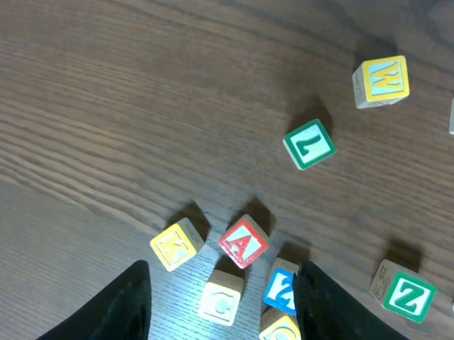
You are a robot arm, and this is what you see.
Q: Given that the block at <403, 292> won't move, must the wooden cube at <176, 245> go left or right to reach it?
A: Right
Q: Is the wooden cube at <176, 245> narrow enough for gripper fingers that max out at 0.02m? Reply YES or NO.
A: NO
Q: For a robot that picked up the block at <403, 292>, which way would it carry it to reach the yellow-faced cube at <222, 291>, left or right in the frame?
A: Left
